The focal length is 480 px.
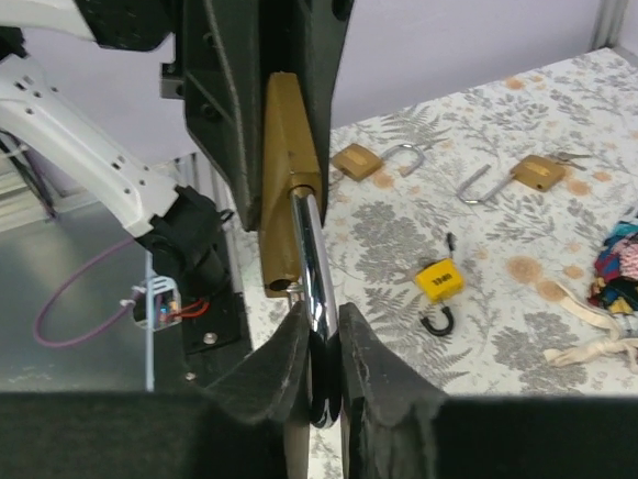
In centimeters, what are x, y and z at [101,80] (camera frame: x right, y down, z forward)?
(-32.8, -23.9, 72.7)

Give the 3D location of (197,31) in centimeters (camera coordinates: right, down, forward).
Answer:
(-4.8, -8.1, 18.8)

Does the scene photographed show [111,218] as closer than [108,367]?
No

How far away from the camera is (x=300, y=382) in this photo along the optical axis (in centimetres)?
9.0

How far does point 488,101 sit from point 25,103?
65.4 cm

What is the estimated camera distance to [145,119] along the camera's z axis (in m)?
0.785

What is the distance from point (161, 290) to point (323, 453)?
0.315 metres

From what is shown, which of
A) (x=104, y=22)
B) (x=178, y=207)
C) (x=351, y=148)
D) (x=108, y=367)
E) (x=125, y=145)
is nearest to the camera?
(x=104, y=22)

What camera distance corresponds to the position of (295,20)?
17.6cm

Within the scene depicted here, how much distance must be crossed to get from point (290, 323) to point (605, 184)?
639 mm

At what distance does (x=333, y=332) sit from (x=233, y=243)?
0.573 meters

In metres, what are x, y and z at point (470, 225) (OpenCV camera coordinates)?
(0.198, -0.018, 0.617)

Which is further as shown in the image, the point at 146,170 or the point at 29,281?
the point at 29,281

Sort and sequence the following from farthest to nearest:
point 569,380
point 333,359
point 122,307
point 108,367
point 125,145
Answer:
1. point 125,145
2. point 122,307
3. point 108,367
4. point 569,380
5. point 333,359

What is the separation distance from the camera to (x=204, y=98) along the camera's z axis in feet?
0.655

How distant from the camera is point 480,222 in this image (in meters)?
0.617

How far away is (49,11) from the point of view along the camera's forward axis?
31.8cm

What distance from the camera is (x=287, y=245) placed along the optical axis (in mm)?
158

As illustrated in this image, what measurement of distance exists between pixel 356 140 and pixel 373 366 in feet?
2.347

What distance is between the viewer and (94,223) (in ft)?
2.513

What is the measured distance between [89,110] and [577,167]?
2.405 feet

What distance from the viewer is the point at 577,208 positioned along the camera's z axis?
0.603 m

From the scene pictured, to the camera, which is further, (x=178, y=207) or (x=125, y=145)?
(x=125, y=145)
